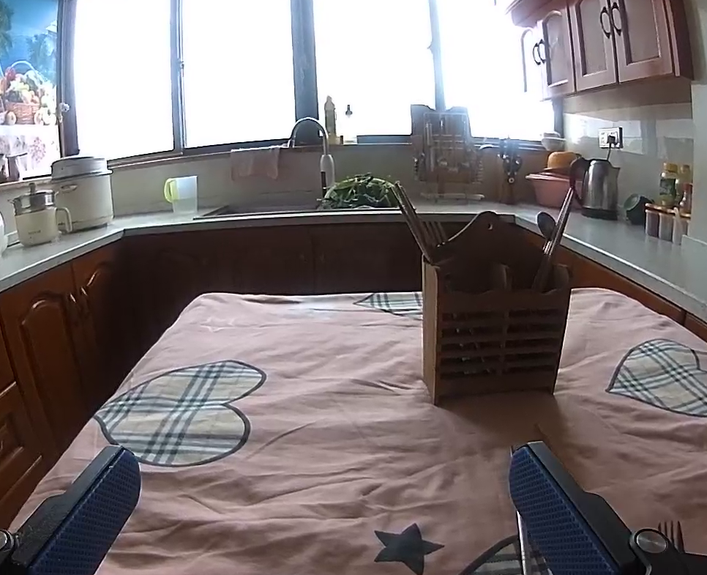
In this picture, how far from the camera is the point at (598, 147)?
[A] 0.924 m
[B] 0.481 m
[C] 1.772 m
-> [C]
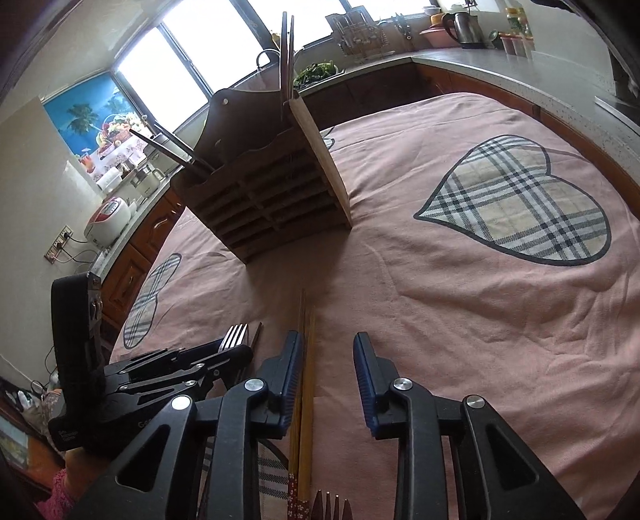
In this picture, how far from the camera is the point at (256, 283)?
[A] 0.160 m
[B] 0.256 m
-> [B]
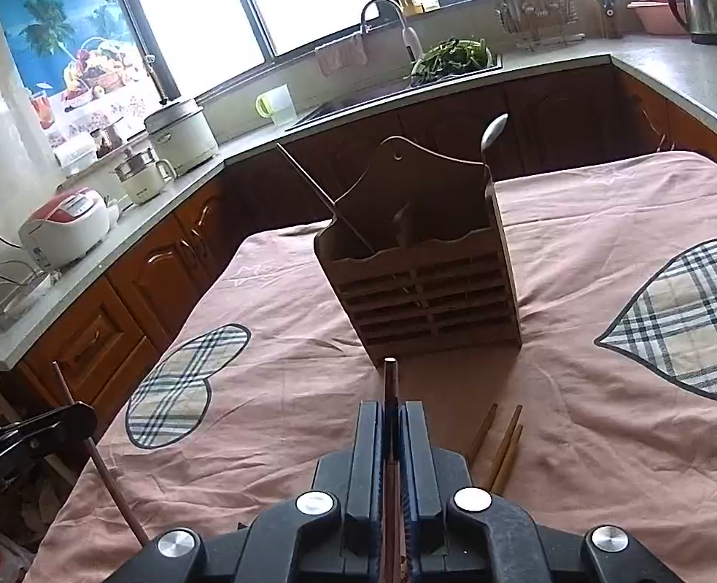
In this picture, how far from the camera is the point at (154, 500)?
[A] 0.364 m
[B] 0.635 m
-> [A]
